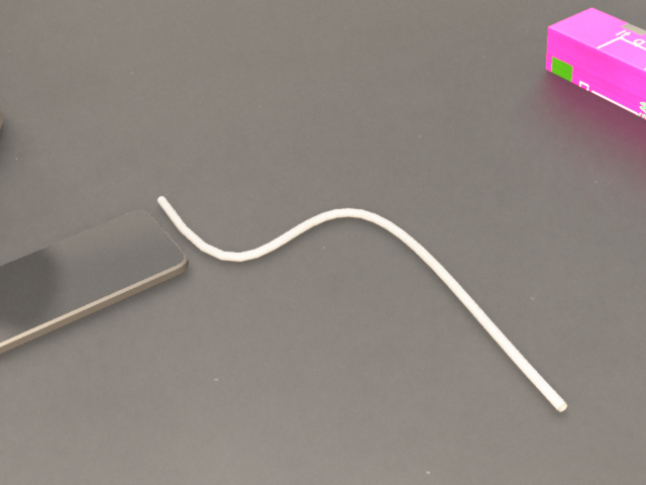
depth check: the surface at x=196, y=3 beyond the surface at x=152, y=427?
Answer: yep
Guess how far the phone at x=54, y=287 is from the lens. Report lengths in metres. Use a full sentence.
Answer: Relative to the camera, the phone at x=54, y=287 sits at a depth of 0.63 m.
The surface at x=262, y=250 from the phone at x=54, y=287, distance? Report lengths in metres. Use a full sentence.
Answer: Between the surface at x=262, y=250 and the phone at x=54, y=287, the distance is 0.13 m.
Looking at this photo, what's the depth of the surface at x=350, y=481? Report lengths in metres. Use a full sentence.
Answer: The surface at x=350, y=481 appears at a camera distance of 0.50 m.
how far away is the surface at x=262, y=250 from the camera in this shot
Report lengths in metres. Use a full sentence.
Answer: From the lens, the surface at x=262, y=250 is about 0.65 m away.
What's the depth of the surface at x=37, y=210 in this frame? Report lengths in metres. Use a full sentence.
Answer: The distance from the camera to the surface at x=37, y=210 is 0.71 m.
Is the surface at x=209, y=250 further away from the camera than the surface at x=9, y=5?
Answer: nope
